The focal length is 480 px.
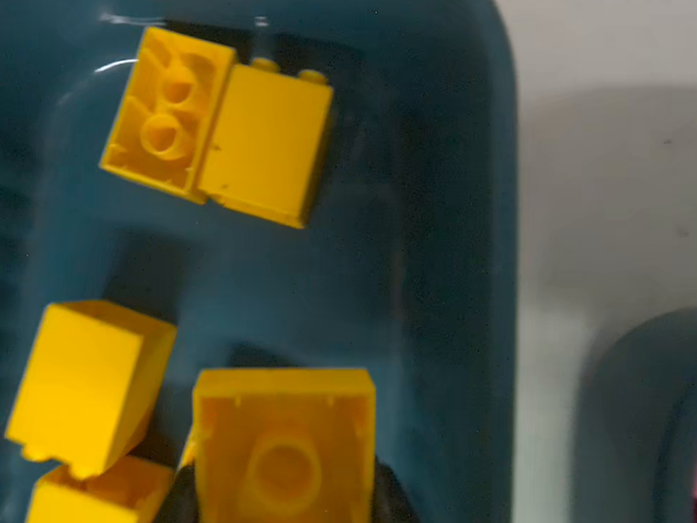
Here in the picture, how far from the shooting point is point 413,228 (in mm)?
162

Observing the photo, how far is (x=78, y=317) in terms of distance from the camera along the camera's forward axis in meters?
0.136

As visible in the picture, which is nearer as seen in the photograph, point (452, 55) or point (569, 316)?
point (452, 55)

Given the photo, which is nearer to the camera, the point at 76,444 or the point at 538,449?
the point at 76,444

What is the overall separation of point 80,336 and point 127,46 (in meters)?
0.099

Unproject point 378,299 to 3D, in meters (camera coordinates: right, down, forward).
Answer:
(0.009, 0.011, 0.167)

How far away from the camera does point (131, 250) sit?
0.547 ft

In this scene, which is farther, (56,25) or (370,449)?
(56,25)

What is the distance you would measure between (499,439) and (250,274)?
0.314 ft

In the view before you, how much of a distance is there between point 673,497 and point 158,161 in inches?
5.95

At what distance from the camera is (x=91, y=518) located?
13.4 centimetres

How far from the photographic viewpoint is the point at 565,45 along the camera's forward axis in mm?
177

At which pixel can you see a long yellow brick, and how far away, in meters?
[284, 498], 0.083 meters

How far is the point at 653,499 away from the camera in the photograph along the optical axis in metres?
0.109

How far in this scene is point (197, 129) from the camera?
150 mm

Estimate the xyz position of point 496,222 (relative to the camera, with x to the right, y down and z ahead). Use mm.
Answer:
(31, -8, 107)

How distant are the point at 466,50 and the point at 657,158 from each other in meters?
0.096

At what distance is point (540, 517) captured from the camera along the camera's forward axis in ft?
0.548
